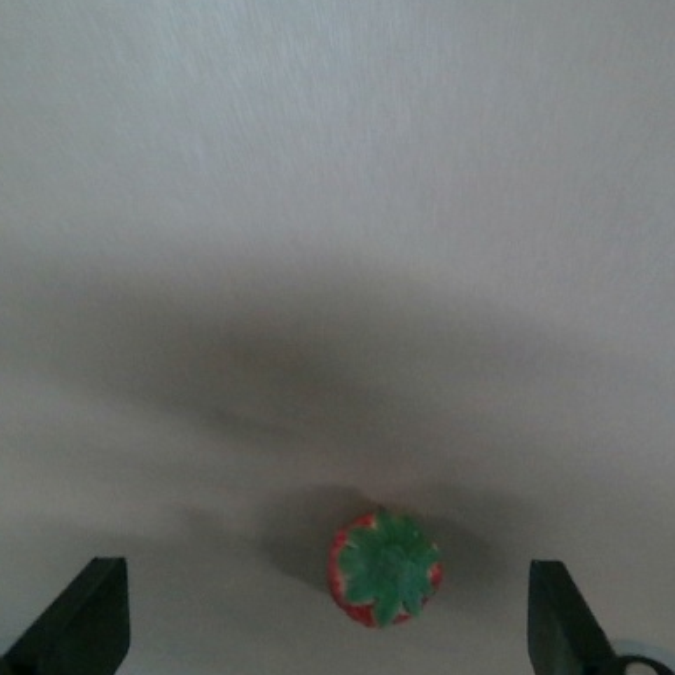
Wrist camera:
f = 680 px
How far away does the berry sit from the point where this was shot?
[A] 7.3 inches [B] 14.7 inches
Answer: A
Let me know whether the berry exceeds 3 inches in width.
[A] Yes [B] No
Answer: B
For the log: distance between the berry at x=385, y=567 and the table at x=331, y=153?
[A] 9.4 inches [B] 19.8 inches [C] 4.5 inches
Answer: C
